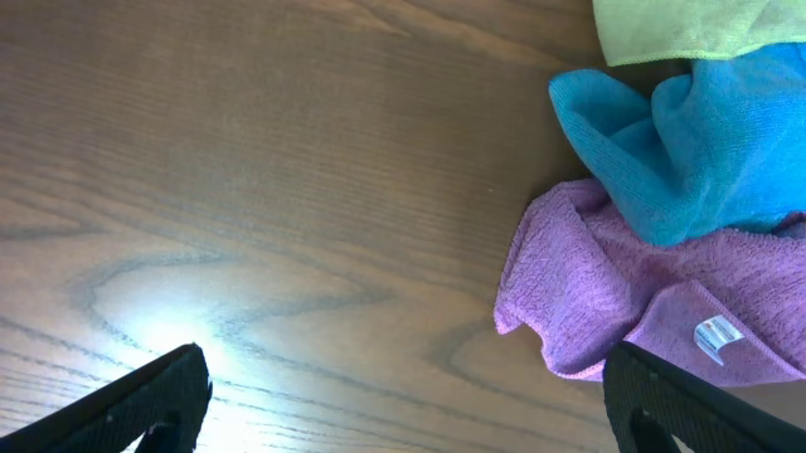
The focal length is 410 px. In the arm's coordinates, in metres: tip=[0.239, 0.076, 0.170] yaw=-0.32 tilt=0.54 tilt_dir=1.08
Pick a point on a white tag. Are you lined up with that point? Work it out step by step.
White tag: pixel (718, 334)
Spot straight below the gripper: (373, 302)
Gap right in the picture: about 0.237 m
Gap up in the picture: about -0.021 m
Picture right, in the arm's axes = (cos(yaw), sin(yaw)) = (cos(-0.32), sin(-0.32)) = (0.949, -0.315)
Picture up, in the arm's axes = (-sin(yaw), cos(yaw)) = (0.315, 0.949)
Move = gap right * picture right + gap up * picture up = 0.237 * (0.949, -0.315) + (-0.021) * (0.315, 0.949) = (0.218, -0.095) m
Target = tip + move = (0.239, 0.076) + (0.218, -0.095) = (0.457, -0.019) m
Distance to move = sqrt(0.218^2 + (-0.095)^2) = 0.238 m
Lined up (within 0.02 m)? 0.238 >= 0.02, so no
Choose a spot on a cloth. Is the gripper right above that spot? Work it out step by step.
Cloth: pixel (693, 155)
Spot straight below the gripper: (373, 302)
Gap right in the picture: about 0.181 m
Gap up in the picture: about 0.089 m
Picture right, in the arm's axes = (cos(yaw), sin(yaw)) = (cos(-0.32), sin(-0.32)) = (0.949, -0.315)
Picture up, in the arm's axes = (-sin(yaw), cos(yaw)) = (0.315, 0.949)
Move = gap right * picture right + gap up * picture up = 0.181 * (0.949, -0.315) + 0.089 * (0.315, 0.949) = (0.200, 0.027) m
Target = tip + move = (0.239, 0.076) + (0.200, 0.027) = (0.439, 0.103) m
Distance to move = sqrt(0.200^2 + 0.027^2) = 0.202 m
Lined up (within 0.02 m)? 0.202 >= 0.02, so no
